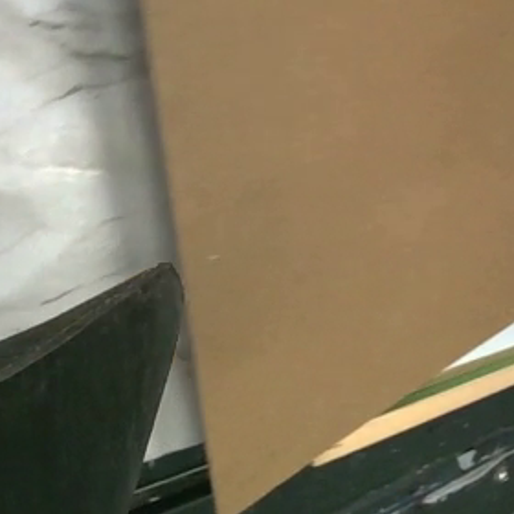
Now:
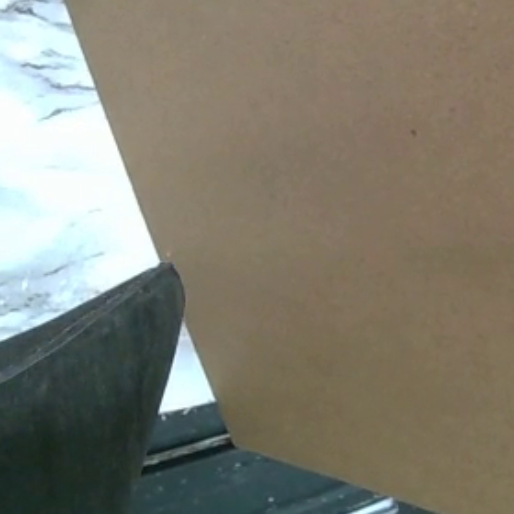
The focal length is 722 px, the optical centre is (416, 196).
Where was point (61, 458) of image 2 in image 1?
on the gripper
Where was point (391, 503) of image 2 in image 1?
out of view
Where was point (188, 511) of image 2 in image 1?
out of view
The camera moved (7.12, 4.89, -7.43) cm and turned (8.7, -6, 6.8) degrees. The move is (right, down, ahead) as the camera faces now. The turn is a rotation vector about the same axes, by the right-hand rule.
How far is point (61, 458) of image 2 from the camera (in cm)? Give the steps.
Same point in image 1: it moves with the camera, so can't triangulate
Depth by eye ~ 9.7 cm
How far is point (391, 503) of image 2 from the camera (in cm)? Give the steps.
Same point in image 1: out of view, so can't triangulate
Depth by eye ~ 45.1 cm
